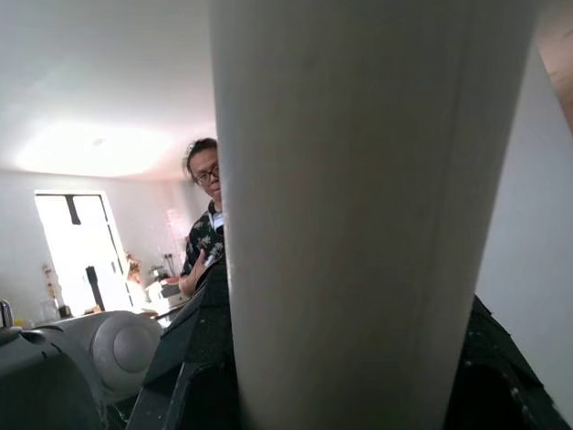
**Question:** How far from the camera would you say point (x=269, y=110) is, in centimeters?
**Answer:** Measured from the camera, point (x=269, y=110) is 5.1 cm away.

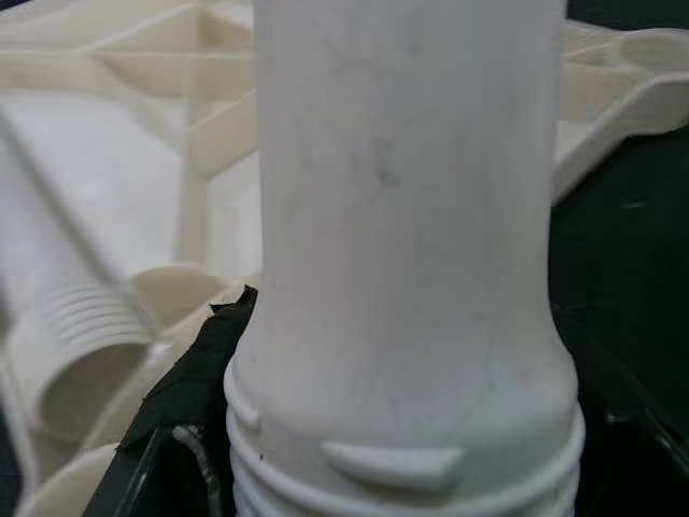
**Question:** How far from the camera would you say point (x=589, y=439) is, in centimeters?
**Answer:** Measured from the camera, point (x=589, y=439) is 6.1 cm away.

